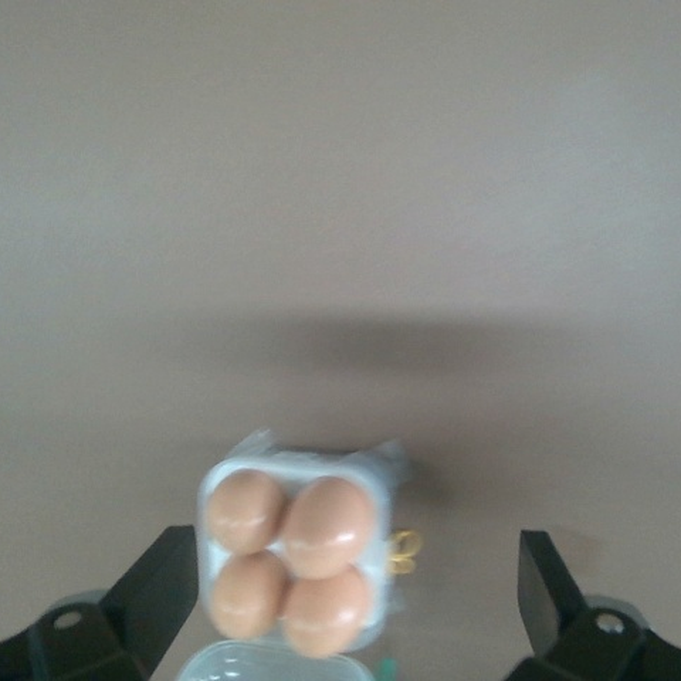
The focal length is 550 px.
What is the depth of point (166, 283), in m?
0.326
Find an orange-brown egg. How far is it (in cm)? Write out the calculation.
Pixel: (246, 504)
Edge pixels: (223, 545), (268, 476)
Size in the image = √((268 − 223)² + (545 − 476)²) = 82 px
Actual size ≈ 4.0 cm
Depth = focal length × actual size ÷ size in the image = 550 × 4.0 ÷ 82 = 26.8 cm
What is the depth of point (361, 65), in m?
0.292
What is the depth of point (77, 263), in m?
0.335
